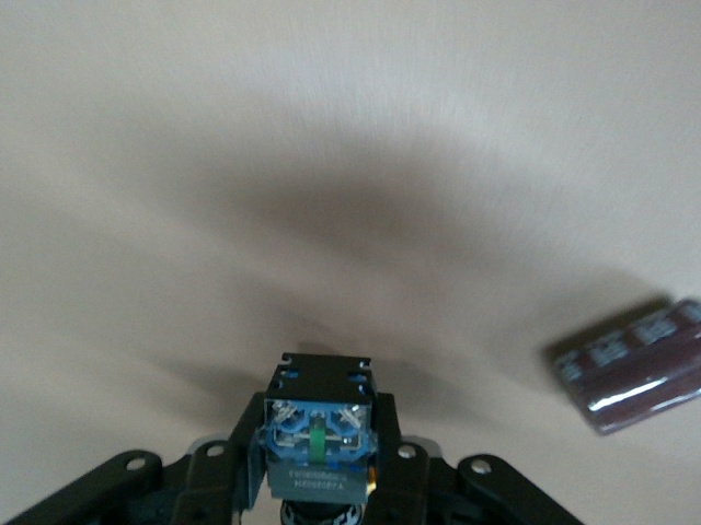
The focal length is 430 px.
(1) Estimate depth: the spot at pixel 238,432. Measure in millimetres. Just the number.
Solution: 129
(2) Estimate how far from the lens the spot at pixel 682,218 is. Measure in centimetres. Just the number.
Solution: 14.8
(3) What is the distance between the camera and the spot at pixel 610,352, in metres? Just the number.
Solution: 0.144
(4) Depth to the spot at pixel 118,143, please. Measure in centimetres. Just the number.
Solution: 15.3
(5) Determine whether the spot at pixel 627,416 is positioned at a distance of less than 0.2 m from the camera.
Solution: yes
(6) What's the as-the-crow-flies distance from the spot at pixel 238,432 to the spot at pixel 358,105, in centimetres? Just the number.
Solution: 11.3
